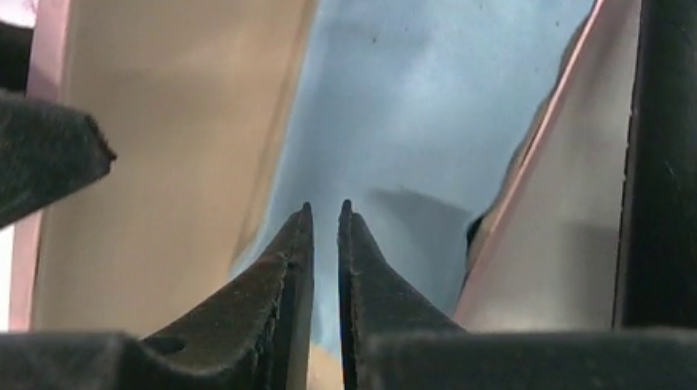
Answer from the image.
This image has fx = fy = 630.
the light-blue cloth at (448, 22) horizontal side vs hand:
right
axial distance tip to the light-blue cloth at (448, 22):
1.2 inches
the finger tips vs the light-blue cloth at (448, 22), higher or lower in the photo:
lower
